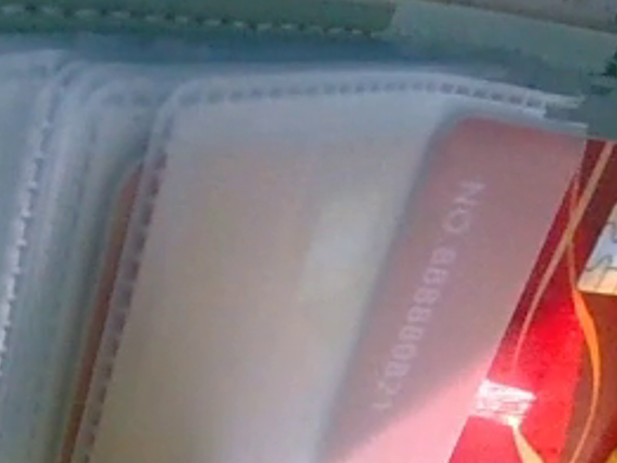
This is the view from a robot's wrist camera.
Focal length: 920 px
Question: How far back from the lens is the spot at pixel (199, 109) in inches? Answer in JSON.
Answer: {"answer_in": 2.6}

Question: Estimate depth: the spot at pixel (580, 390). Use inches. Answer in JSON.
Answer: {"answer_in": 4.4}

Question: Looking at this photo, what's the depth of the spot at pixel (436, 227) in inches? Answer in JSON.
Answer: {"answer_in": 3.7}

